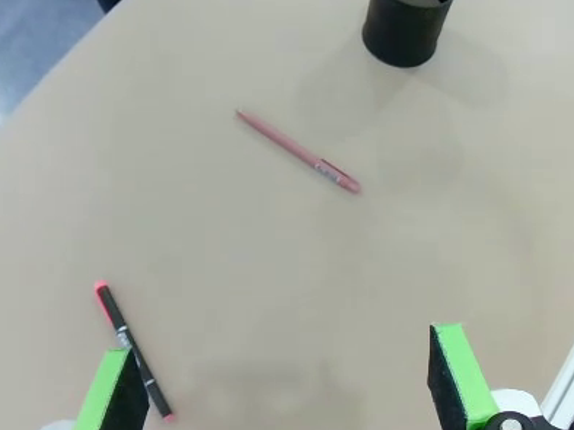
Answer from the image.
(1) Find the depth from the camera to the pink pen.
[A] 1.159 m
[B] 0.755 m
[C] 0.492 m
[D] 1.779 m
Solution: [C] 0.492 m
